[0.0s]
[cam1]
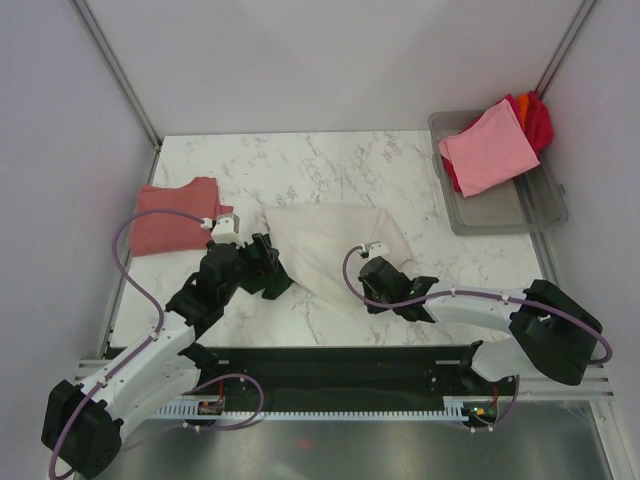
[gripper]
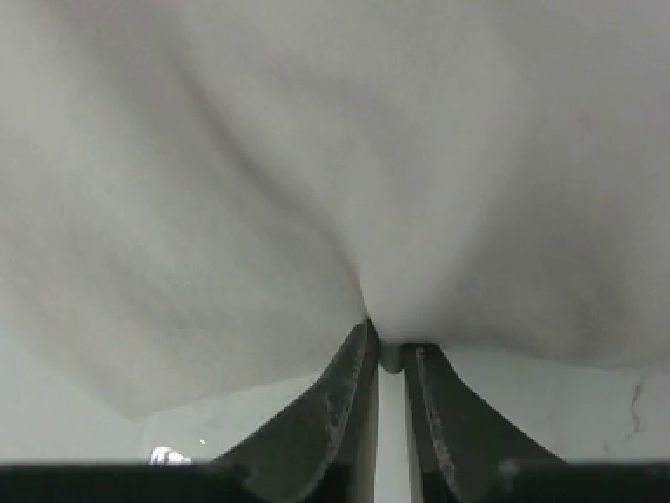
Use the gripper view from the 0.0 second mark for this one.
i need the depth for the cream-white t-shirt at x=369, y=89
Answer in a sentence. The camera is separated from the cream-white t-shirt at x=369, y=89 by 14.1 cm.
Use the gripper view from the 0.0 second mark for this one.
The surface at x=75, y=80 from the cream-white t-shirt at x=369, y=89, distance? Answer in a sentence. The cream-white t-shirt at x=369, y=89 lies at a distance from the surface at x=75, y=80 of about 6.6 cm.
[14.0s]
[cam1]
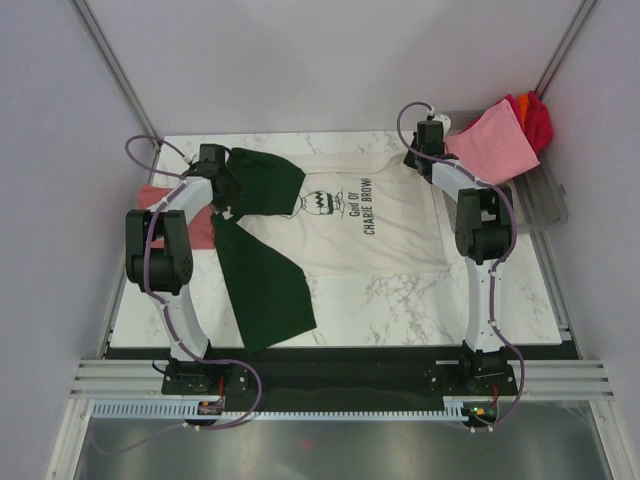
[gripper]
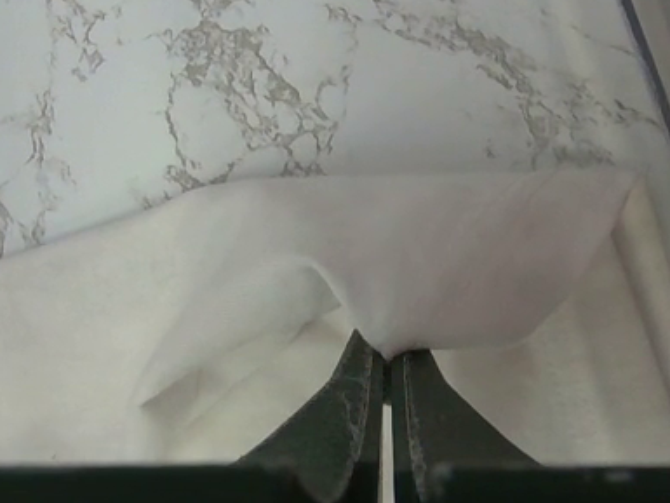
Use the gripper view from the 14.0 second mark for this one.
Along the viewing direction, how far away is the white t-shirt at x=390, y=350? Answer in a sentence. Measured from the camera, the white t-shirt at x=390, y=350 is 12.7 cm away.
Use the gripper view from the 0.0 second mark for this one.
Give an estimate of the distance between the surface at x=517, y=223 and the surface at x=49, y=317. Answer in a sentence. The Euclidean distance from the surface at x=517, y=223 to the surface at x=49, y=317 measures 11.6 cm.
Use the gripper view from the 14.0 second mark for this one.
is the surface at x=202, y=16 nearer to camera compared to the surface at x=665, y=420 nope
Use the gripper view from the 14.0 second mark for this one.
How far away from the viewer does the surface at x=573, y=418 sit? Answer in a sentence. From the lens, the surface at x=573, y=418 is about 17.2 cm away.
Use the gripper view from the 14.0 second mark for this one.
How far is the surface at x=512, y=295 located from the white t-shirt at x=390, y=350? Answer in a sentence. The distance from the surface at x=512, y=295 to the white t-shirt at x=390, y=350 is 5.9 cm.
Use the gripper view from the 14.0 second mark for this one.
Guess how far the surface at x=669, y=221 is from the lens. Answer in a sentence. The surface at x=669, y=221 lies at roughly 16.7 cm from the camera.
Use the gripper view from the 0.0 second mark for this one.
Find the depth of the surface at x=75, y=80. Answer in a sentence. Relative to the camera, the surface at x=75, y=80 sits at a depth of 15.5 cm.
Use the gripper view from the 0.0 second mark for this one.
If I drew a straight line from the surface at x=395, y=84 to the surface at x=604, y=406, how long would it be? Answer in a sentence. A straight line from the surface at x=395, y=84 to the surface at x=604, y=406 would be 8.4 cm long.
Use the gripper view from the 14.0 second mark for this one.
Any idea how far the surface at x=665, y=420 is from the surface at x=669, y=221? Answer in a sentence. As the crow flies, the surface at x=665, y=420 to the surface at x=669, y=221 is 5.0 cm.
